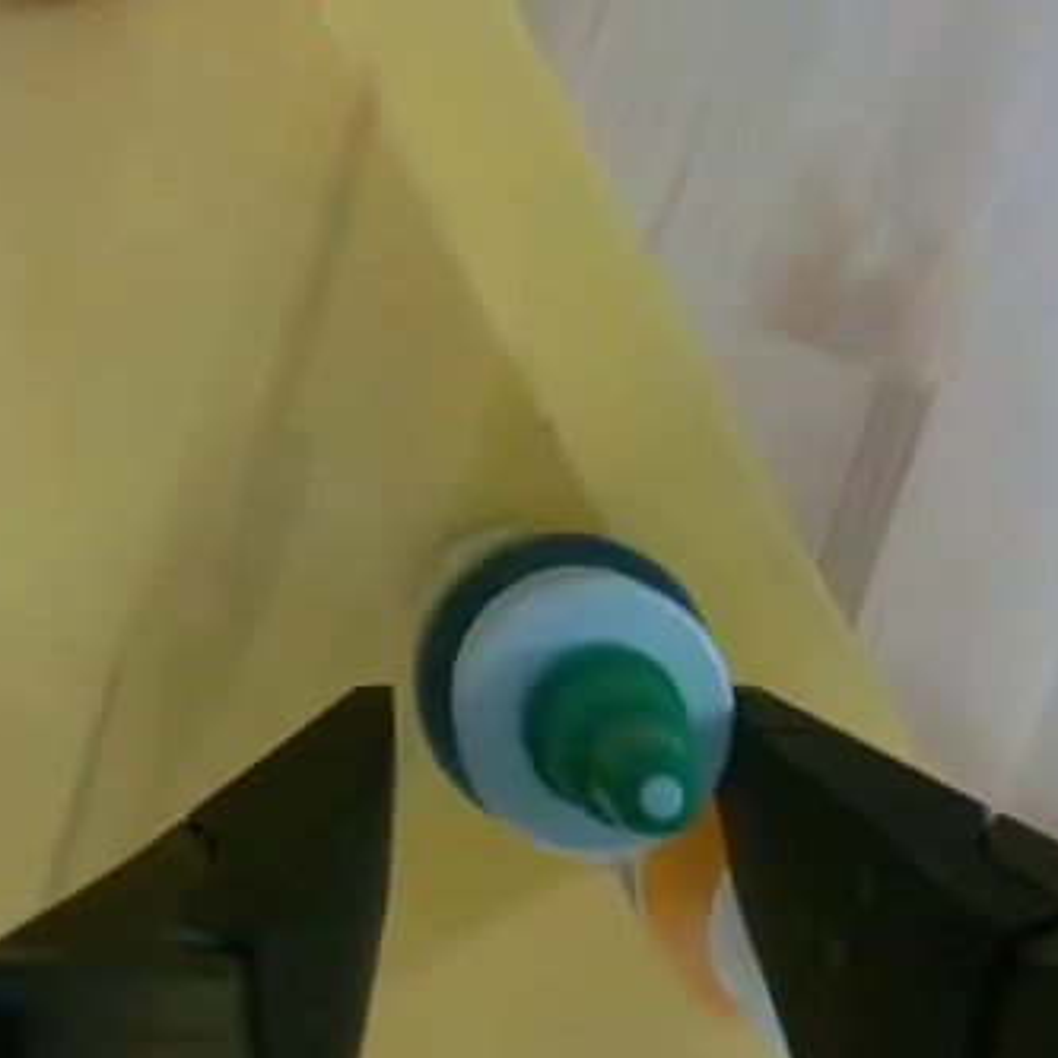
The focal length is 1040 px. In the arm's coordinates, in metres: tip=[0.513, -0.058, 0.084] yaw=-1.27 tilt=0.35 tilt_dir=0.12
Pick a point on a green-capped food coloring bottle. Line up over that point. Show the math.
Green-capped food coloring bottle: pixel (573, 725)
Where the gripper would land: (576, 742)
Error right in the picture: about -0.003 m
Error up in the picture: about 0.004 m
Picture right, in the arm's axes = (cos(yaw), sin(yaw)) = (cos(-1.27), sin(-1.27)) = (0.296, -0.955)
Picture up, in the arm's axes = (-sin(yaw), cos(yaw)) = (0.955, 0.296)
Move = error right * picture right + error up * picture up = -0.003 * (0.296, -0.955) + 0.004 * (0.955, 0.296) = (0.003, 0.004) m
New position = tip + move = (0.513, -0.058) + (0.003, 0.004) = (0.516, -0.054) m
Length of the move = sqrt(0.003^2 + 0.004^2) = 0.005 m
Lined up before the move (within 0.02 m)? 0.005 < 0.02, so yes
